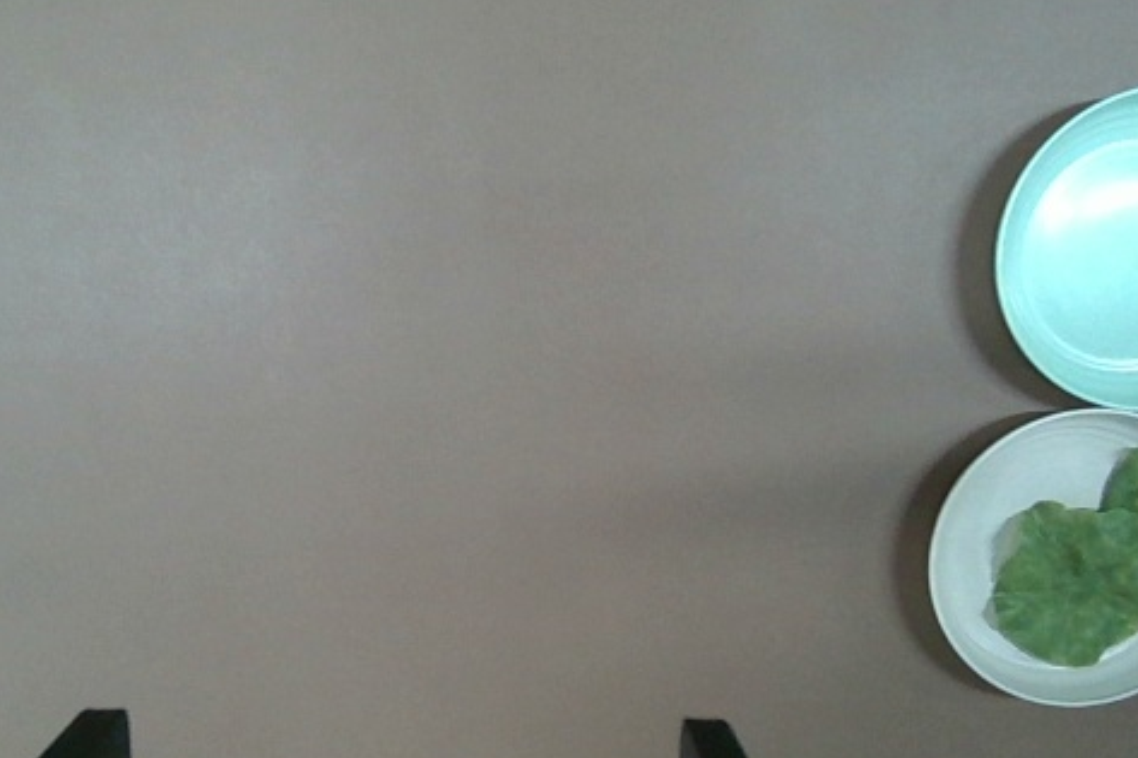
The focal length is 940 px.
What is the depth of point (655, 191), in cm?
59.0
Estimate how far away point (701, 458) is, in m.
0.613
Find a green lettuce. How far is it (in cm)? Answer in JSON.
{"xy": [1079, 583], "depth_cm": 60.3}
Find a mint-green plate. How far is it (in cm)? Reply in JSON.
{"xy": [1112, 239], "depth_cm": 58.1}
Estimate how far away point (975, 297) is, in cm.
59.5
